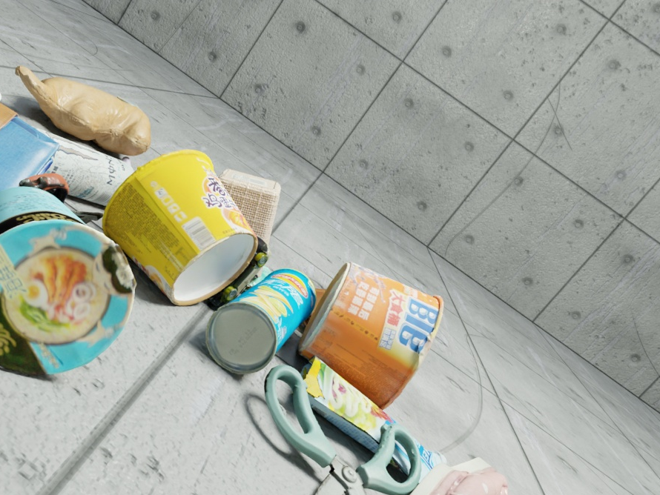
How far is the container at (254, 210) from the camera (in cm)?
86.3
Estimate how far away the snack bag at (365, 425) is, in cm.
68.5
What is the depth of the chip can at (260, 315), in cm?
72.4
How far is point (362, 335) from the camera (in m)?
0.716
